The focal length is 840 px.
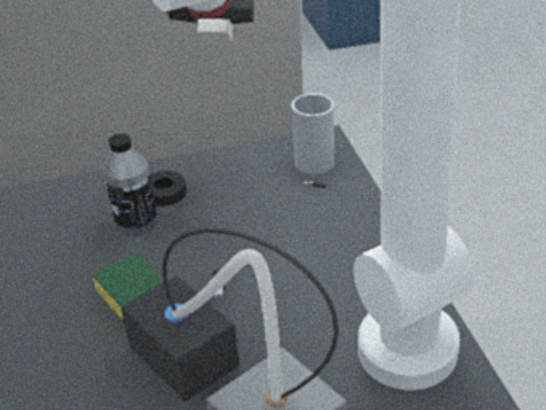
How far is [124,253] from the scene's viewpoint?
4.080 ft

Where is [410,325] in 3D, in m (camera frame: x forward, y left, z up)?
(0.976, -0.162, -0.143)

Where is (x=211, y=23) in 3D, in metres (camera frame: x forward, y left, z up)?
(1.220, 0.085, 0.256)

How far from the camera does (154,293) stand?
1.062 m

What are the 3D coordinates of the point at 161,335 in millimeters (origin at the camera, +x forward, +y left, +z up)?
(1005, 129, -153)

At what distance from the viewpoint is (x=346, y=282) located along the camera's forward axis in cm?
116.9

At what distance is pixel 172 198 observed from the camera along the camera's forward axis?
1.321m

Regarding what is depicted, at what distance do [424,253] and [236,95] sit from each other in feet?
2.826

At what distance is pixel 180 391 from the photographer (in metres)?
1.016

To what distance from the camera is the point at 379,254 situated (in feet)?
3.075

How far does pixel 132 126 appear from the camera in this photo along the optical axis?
1.674 m

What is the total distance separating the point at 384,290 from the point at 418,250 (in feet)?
0.214

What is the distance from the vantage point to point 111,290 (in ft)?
3.734

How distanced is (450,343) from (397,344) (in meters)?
0.071

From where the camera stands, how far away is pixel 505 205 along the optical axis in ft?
8.701
